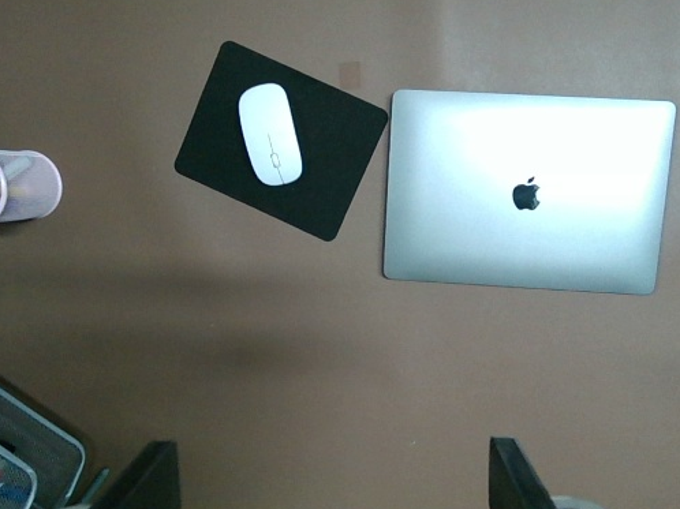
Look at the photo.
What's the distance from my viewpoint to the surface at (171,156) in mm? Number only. 622
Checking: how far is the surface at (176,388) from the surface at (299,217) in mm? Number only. 261
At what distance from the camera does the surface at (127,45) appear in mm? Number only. 611
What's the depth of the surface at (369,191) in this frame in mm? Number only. 597
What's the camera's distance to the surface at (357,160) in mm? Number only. 594
